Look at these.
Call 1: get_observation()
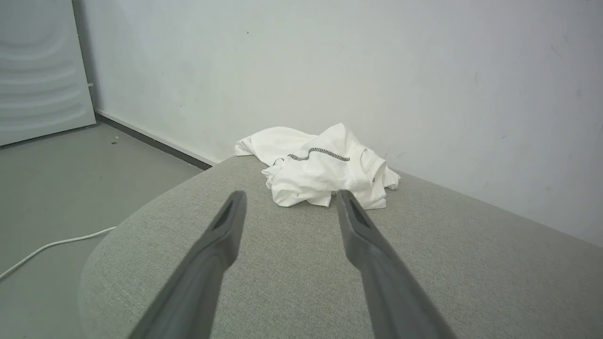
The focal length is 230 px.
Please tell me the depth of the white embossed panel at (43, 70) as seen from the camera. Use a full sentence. The white embossed panel at (43, 70) lies at roughly 928 millimeters from the camera.
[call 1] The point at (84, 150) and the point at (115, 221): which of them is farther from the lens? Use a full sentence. For the point at (84, 150) versus the point at (115, 221), the deeper object is the point at (84, 150).
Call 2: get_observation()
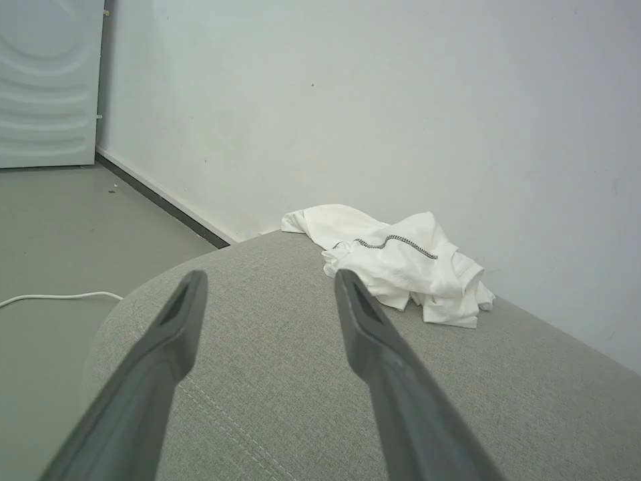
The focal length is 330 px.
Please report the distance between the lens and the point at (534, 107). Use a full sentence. The distance from the camera to the point at (534, 107) is 615 millimeters.
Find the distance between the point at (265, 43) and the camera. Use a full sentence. Along the camera's viewing axis, the point at (265, 43) is 841 millimeters out.
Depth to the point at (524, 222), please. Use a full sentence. The z-distance from the camera to the point at (524, 222) is 666 millimeters.
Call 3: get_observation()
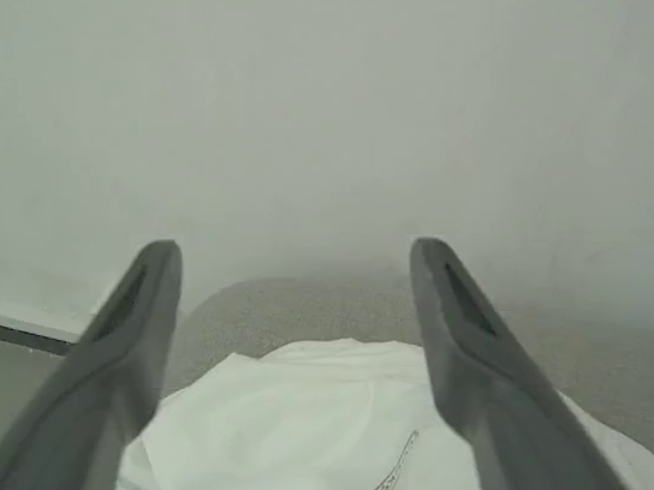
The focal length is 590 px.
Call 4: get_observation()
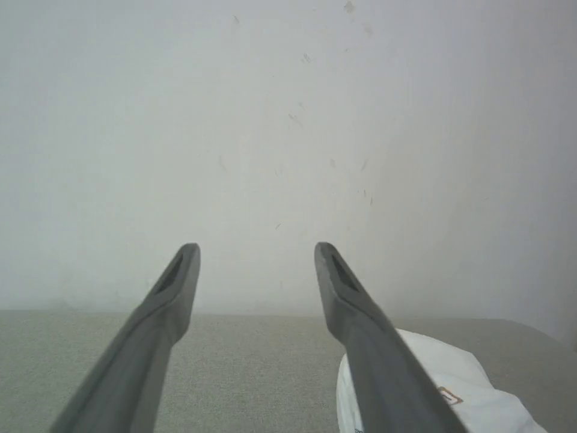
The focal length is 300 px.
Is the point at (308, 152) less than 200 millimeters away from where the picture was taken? no
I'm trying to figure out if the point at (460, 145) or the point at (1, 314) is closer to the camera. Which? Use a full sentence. Between the point at (1, 314) and the point at (460, 145), the nearer to the camera turns out to be the point at (1, 314).
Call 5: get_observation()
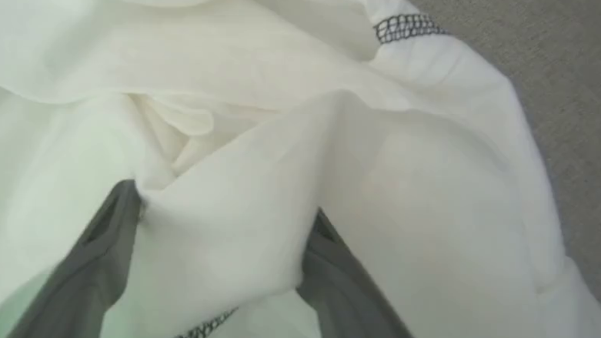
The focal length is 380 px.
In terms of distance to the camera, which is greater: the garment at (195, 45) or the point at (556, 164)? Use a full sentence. When the garment at (195, 45) and the point at (556, 164) are compared by camera distance, the farther is the point at (556, 164).
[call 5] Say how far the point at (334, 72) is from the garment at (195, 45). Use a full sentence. Going straight from the point at (334, 72) to the garment at (195, 45) covers 52 millimeters.
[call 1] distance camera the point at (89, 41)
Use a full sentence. The point at (89, 41) has a depth from the camera of 1095 millimeters.
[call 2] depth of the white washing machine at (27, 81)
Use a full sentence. Looking through the camera, the white washing machine at (27, 81) is about 959 millimeters away.
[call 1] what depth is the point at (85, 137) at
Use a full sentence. In camera coordinates, the point at (85, 137) has a depth of 1122 millimeters.
